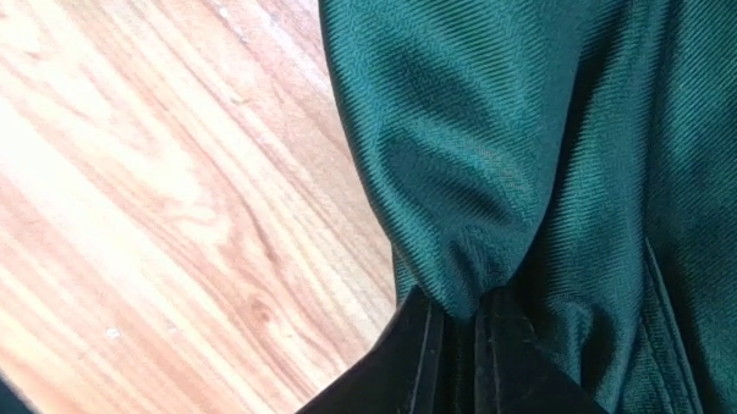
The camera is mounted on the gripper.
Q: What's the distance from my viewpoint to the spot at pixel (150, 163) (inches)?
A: 6.9 inches
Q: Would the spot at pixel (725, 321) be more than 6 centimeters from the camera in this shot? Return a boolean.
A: True
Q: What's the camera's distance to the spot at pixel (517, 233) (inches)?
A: 5.0 inches
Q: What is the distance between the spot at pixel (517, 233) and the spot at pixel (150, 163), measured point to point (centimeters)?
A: 8.6 centimeters
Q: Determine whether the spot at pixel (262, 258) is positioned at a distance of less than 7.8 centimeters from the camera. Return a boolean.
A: False
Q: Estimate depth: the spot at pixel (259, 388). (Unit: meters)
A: 0.183 meters
